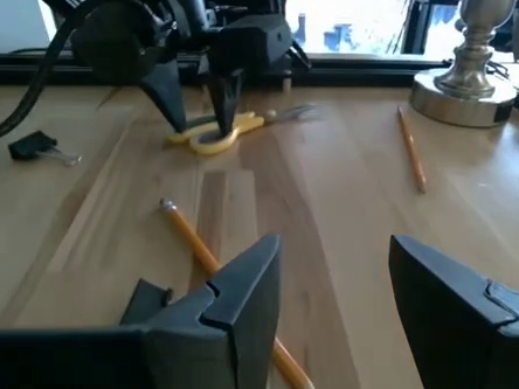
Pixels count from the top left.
**Question:** Teleop check — nudging the hand 200 millimeters forward, would it still be short of the scissors located at (216, 137)? Write 1 for yes and 0 for no.
**Answer:** 1

**Question:** Would the gripper have to move left or right to meet the scissors located at (216, 137)?
**Answer:** left

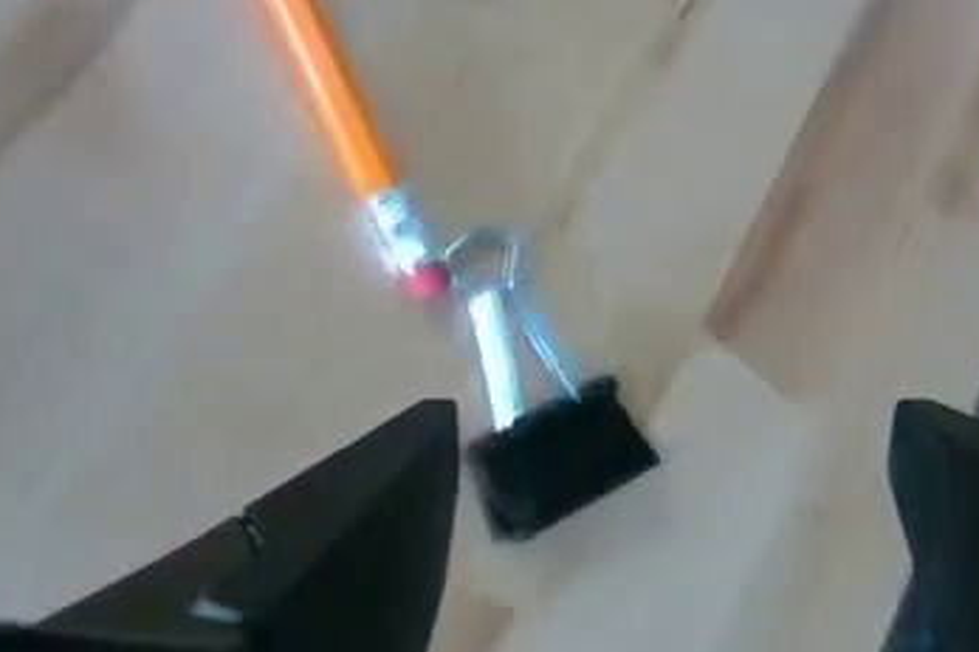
**Question:** Teleop check — nudging the hand 30 millimeters forward, would it still be short of the black binder clip located at (560, 458)? Write 1 for yes and 0 for no.
**Answer:** 1

**Question:** Would the gripper have to move left or right to meet the black binder clip located at (560, 458)?
**Answer:** left

